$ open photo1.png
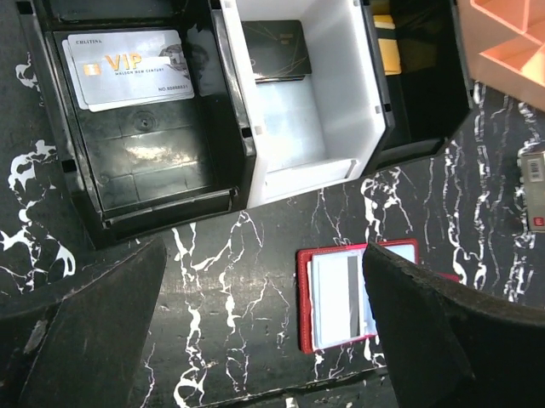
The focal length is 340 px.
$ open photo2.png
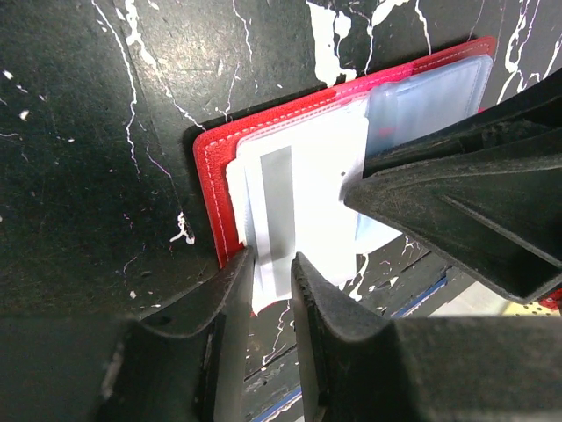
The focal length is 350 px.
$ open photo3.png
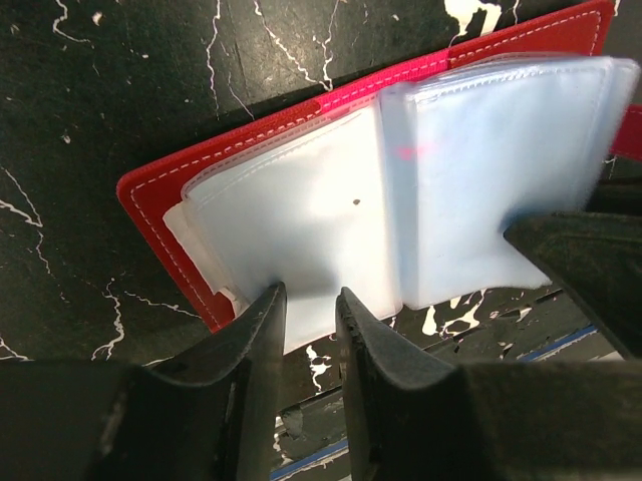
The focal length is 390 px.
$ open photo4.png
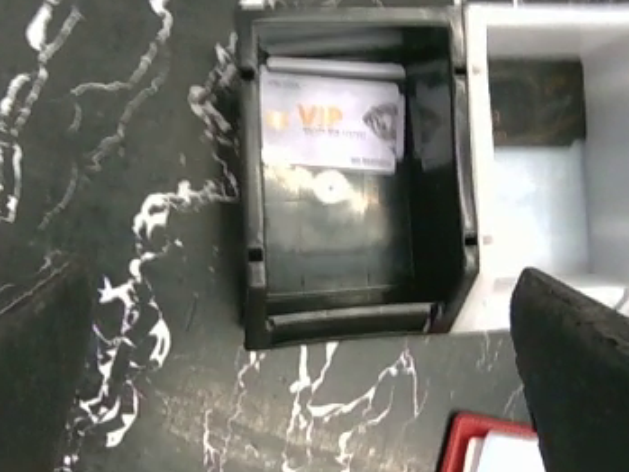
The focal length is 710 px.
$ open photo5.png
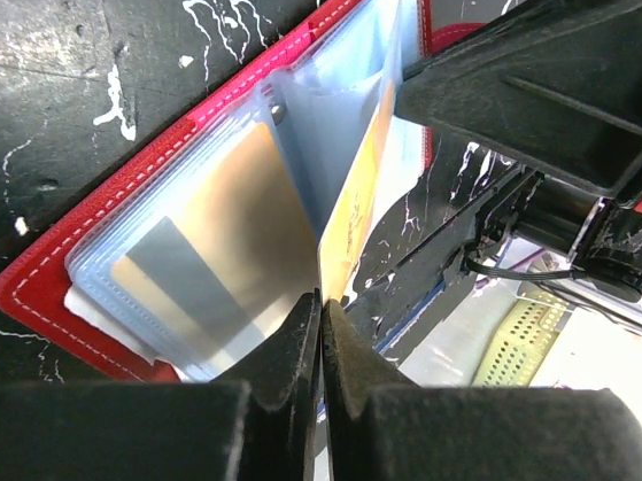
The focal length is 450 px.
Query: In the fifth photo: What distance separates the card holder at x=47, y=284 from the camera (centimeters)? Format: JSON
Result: {"estimate_cm": 9.7}
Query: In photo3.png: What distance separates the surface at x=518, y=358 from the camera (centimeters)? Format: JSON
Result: {"estimate_cm": 28.7}
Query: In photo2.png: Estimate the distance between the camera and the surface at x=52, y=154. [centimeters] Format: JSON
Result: {"estimate_cm": 8.9}
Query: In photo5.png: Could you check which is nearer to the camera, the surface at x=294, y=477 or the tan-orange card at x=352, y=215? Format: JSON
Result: {"estimate": "surface at x=294, y=477"}
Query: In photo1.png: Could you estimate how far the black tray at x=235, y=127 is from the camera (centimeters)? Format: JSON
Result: {"estimate_cm": 23.4}
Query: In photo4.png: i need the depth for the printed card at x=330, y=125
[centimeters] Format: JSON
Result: {"estimate_cm": 42.6}
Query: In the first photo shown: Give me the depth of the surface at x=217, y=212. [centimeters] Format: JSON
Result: {"estimate_cm": 27.2}
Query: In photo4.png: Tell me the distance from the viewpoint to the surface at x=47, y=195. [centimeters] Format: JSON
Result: {"estimate_cm": 40.4}
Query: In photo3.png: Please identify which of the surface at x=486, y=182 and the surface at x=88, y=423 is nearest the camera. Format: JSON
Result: {"estimate": "surface at x=88, y=423"}
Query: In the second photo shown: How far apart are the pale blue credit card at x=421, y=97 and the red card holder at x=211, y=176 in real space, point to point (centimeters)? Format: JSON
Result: {"estimate_cm": 9.9}
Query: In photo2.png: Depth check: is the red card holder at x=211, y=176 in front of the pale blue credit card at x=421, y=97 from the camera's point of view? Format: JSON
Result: {"estimate": true}
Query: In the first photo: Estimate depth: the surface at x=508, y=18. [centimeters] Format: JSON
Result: {"estimate_cm": 36.8}
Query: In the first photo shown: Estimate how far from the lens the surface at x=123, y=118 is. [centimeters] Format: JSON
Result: {"estimate_cm": 26.9}
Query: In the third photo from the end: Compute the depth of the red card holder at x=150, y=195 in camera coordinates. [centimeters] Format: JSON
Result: {"estimate_cm": 10.7}
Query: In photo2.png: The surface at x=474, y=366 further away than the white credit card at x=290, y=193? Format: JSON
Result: {"estimate": false}
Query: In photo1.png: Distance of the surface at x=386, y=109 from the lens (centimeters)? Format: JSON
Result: {"estimate_cm": 28.1}
